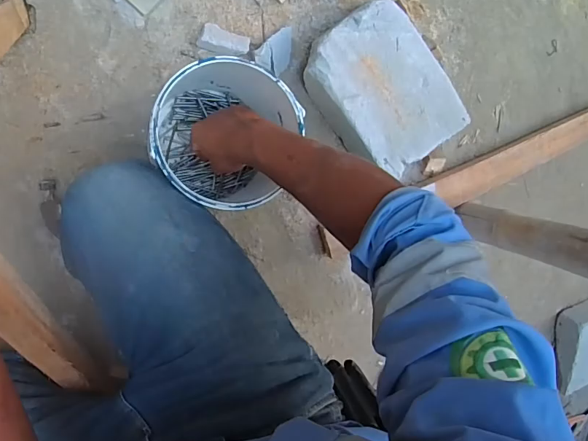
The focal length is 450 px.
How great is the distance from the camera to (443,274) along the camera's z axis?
0.985 ft

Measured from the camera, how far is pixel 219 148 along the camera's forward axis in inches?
20.56

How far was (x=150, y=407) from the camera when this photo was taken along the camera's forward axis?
1.453ft

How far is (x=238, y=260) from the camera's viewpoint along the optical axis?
50.0 cm

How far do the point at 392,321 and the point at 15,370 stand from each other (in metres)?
0.505

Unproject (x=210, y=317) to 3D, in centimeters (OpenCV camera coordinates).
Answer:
(-8.3, 9.9, 44.4)

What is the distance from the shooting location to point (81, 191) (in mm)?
460

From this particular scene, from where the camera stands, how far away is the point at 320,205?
1.425ft

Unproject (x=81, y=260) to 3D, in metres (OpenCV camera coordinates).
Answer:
(-0.239, 0.046, 0.466)

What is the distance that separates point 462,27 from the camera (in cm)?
80.5

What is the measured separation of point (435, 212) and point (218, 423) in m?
0.291

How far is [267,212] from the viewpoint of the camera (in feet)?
2.440

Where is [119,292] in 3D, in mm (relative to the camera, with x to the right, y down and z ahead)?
(-183, 78, 446)

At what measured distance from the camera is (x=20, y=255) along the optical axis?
634 mm
